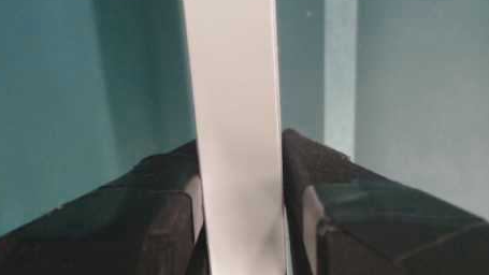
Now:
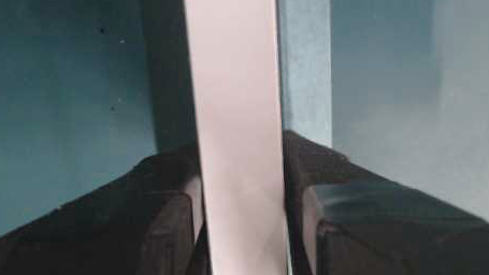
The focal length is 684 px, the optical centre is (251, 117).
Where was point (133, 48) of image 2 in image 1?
out of view
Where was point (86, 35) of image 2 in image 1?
out of view
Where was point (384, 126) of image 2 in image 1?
[390, 18]
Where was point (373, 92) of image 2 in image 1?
out of view
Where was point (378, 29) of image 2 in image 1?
out of view
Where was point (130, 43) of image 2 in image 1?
out of view
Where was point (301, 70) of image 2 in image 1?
out of view
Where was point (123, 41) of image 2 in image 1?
out of view
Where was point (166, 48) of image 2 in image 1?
out of view
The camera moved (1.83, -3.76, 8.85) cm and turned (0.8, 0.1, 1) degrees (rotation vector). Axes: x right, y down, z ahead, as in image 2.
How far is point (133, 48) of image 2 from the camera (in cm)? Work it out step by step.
In image 1: out of view, so can't triangulate
Depth ≈ 16.6 cm
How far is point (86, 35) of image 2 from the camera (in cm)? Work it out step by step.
In image 1: out of view, so can't triangulate
Depth ≈ 16.5 cm
